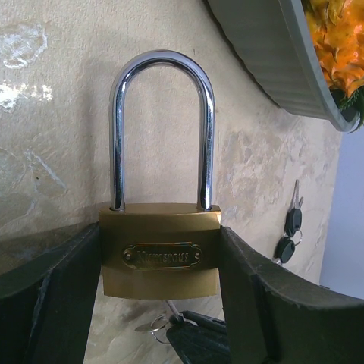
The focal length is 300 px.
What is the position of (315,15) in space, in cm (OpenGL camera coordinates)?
(8.2, 10.2, -18.2)

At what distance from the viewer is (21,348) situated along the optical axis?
2.58 inches

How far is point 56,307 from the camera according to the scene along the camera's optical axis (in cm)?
8.5

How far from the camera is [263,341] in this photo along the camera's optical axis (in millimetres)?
71

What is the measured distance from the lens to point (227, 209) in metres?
0.251

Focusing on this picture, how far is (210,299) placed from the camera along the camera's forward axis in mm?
256

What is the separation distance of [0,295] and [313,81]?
194mm

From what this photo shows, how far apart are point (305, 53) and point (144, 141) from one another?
0.102 metres

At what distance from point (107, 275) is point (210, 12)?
0.172 m

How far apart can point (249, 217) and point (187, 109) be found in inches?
5.54

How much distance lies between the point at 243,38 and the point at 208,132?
9.7 cm

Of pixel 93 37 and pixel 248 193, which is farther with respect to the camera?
pixel 248 193

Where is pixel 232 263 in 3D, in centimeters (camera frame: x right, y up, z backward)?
(1.8, -2.9, -10.7)

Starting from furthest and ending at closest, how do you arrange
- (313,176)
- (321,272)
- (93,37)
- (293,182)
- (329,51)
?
(321,272) > (313,176) > (293,182) > (329,51) > (93,37)

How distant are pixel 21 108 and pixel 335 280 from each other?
0.661 meters

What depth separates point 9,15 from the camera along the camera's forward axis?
0.105 meters

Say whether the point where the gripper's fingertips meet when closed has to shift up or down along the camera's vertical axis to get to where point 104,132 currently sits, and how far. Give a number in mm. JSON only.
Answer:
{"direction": "up", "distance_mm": 50}

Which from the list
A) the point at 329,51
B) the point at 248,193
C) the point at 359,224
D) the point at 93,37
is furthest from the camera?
the point at 359,224

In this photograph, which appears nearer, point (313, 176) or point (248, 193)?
point (248, 193)

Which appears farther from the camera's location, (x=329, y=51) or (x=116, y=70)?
(x=329, y=51)

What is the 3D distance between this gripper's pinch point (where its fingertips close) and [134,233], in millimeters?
17

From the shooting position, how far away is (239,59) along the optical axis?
0.227 meters

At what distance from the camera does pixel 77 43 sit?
0.126 meters

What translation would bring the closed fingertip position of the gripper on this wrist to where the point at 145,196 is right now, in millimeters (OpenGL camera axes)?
(-10, 17, -26)

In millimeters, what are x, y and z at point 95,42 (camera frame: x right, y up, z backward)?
(-39, 64, -133)

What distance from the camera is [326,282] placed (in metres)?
0.617

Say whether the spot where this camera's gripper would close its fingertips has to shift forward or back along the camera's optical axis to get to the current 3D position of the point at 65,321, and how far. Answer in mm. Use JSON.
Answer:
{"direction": "back", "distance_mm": 56}
